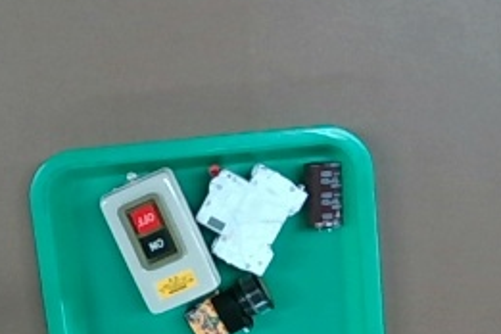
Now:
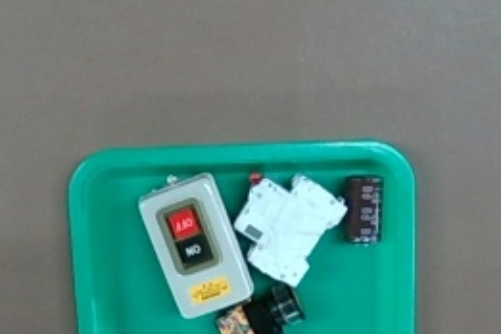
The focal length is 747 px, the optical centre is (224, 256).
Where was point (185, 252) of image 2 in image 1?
[148, 247]
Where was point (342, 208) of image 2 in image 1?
[302, 194]
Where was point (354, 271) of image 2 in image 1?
[319, 257]
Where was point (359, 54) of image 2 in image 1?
[310, 42]
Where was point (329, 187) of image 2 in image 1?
[288, 174]
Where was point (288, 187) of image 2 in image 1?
[248, 176]
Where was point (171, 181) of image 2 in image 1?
[131, 178]
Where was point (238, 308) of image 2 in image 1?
[207, 300]
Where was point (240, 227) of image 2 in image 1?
[203, 219]
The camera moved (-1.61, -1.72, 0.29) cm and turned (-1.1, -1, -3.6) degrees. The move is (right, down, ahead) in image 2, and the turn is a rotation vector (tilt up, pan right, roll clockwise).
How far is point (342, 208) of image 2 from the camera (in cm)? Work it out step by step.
In image 1: (302, 194)
Lens distortion: small
With the camera's turn undone = (302, 194) rotated by (1.1, 1, 3.6) degrees = (320, 185)
Disparity in y = 185 - 208 = -23 px
Pixels from centre = 185 - 256 = -71 px
Depth = (focal length · move down - pixels from centre · move ahead) / disparity = (747 · (-1.72) - (-71) · 0.29) / (-23) = (-1284.84 - (-20.59)) / (-23) = -1264.25 / (-23) = 55.0 cm
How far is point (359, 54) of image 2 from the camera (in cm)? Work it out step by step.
In image 1: (310, 42)
Lens distortion: small
With the camera's turn undone = (310, 42) rotated by (1.1, 1, 3.6) degrees = (338, 32)
Disparity in y = 32 - 54 = -22 px
Pixels from centre = 32 - 256 = -224 px
Depth = (focal length · move down - pixels from centre · move ahead) / disparity = (747 · (-1.72) - (-224) · 0.29) / (-22) = (-1284.84 - (-64.96)) / (-22) = -1219.88 / (-22) = 55.4 cm
